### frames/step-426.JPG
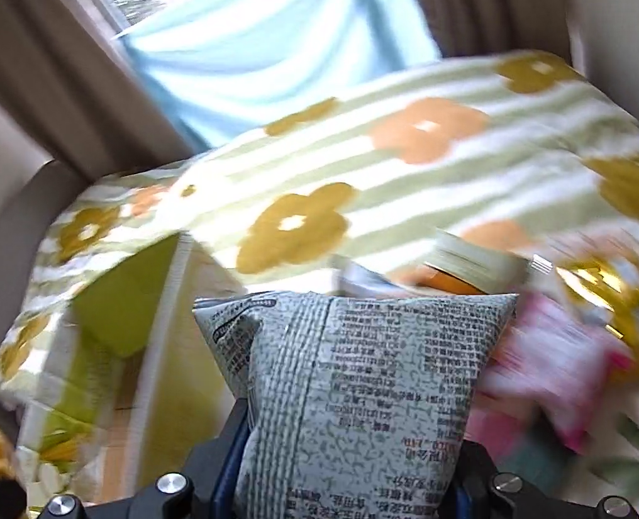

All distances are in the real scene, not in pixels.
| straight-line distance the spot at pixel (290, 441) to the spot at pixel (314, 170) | 86.4 centimetres |
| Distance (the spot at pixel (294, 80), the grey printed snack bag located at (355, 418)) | 145.3 centimetres |
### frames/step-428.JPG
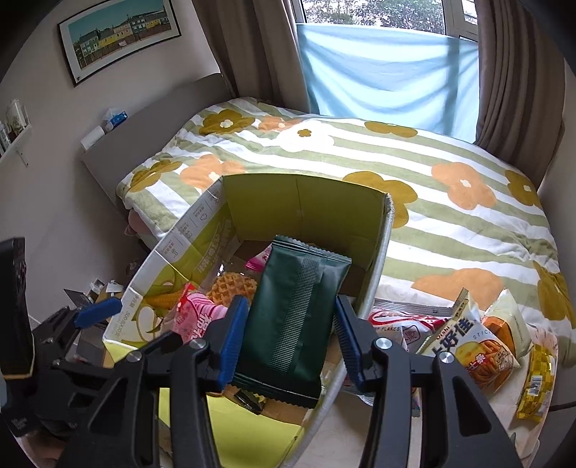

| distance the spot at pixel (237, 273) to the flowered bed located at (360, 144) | 75.3 centimetres |
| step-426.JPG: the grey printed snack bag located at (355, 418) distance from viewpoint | 8.0 centimetres |
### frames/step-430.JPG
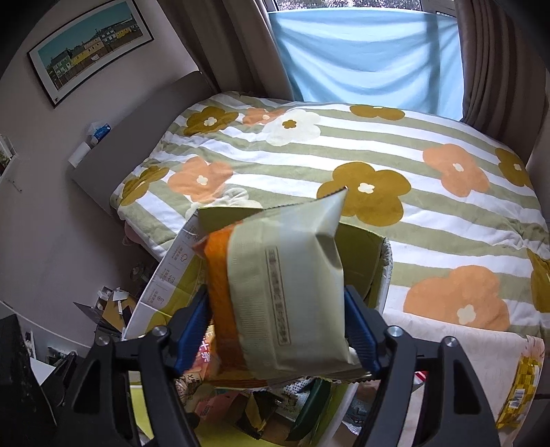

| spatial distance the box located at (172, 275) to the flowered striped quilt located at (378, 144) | 73.4 centimetres |
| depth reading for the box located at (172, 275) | 26.1 centimetres |
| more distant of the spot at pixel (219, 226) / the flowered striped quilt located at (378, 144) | The flowered striped quilt located at (378, 144) |
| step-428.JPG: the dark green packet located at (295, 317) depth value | 10.0 centimetres |
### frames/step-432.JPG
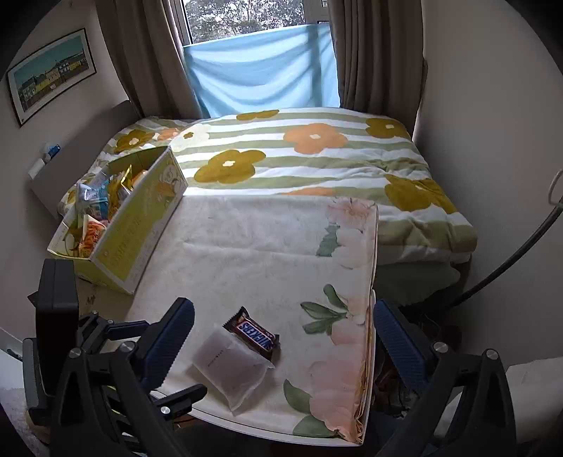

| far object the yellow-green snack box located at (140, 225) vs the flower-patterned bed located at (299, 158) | The flower-patterned bed |
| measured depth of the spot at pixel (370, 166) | 70.0 centimetres |
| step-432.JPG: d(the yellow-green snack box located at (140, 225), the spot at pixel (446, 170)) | 108.0 centimetres |
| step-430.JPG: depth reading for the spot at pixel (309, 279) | 7.7 centimetres |
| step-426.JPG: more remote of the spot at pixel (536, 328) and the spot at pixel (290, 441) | The spot at pixel (536, 328) |
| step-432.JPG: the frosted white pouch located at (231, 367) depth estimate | 20.5 centimetres |
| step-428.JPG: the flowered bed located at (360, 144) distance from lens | 79.3 centimetres |
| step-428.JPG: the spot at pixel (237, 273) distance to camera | 30.7 centimetres |
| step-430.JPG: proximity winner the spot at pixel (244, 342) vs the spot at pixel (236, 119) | The spot at pixel (244, 342) |
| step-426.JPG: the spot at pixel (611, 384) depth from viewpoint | 21.2 centimetres |
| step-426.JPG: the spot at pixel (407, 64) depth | 127.6 centimetres |
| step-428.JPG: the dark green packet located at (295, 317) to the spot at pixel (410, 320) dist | 13.7 centimetres |
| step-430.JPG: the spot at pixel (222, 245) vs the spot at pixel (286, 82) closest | The spot at pixel (222, 245) |
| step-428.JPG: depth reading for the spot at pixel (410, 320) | 17.4 centimetres |
